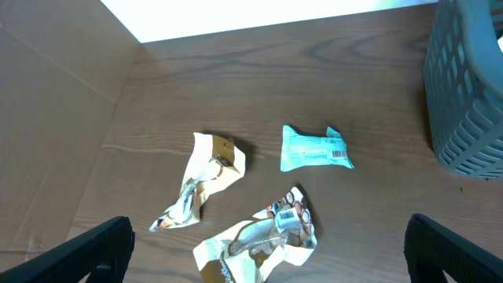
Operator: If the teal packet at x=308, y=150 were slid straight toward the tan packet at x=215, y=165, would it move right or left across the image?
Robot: left
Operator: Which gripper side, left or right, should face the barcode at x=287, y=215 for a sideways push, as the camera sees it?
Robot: right
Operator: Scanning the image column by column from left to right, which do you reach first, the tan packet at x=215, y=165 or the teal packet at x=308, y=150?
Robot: the tan packet
